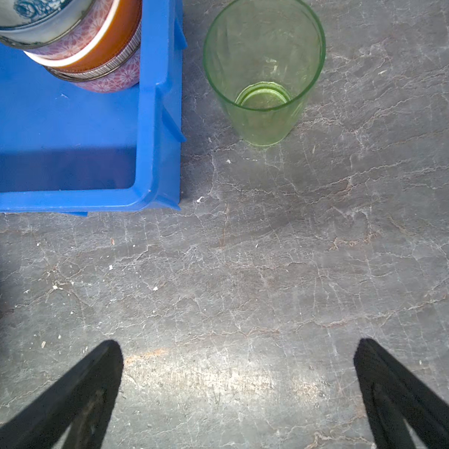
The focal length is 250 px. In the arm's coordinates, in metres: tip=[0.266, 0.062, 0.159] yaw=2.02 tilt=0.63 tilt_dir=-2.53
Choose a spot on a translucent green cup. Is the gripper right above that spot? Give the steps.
Translucent green cup: pixel (271, 98)
Spot straight below the gripper: (254, 296)
Error right in the picture ≈ 0.020 m
Error up in the picture ≈ 0.186 m
Picture right, in the arm's axes = (cos(yaw), sin(yaw)) = (cos(2.02), sin(2.02)) = (-0.434, 0.901)
Picture up, in the arm's axes = (-sin(yaw), cos(yaw)) = (-0.901, -0.434)
Move = error right × picture right + error up × picture up = 0.020 × (-0.434, 0.901) + 0.186 × (-0.901, -0.434) = (-0.176, -0.063) m
Goal = tip + move = (0.266, 0.062) + (-0.176, -0.063) = (0.090, -0.001) m
Distance to move = √((-0.176)² + (-0.063)²) = 0.187 m
Lined up (within 0.02 m)? 0.187 ≥ 0.02, so no
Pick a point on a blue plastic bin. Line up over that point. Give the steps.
Blue plastic bin: pixel (1, 139)
Spot straight below the gripper: (254, 296)
Error right in the picture ≈ -0.285 m
Error up in the picture ≈ 0.158 m
Picture right, in the arm's axes = (cos(yaw), sin(yaw)) = (cos(2.02), sin(2.02)) = (-0.434, 0.901)
Picture up, in the arm's axes = (-sin(yaw), cos(yaw)) = (-0.901, -0.434)
Move = error right × picture right + error up × picture up = -0.285 × (-0.434, 0.901) + 0.158 × (-0.901, -0.434) = (-0.019, -0.325) m
Goal = tip + move = (0.266, 0.062) + (-0.019, -0.325) = (0.247, -0.263) m
Distance to move = √((-0.019)² + (-0.325)²) = 0.326 m
Lined up already (within 0.02 m)? 0.326 ≥ 0.02, so no
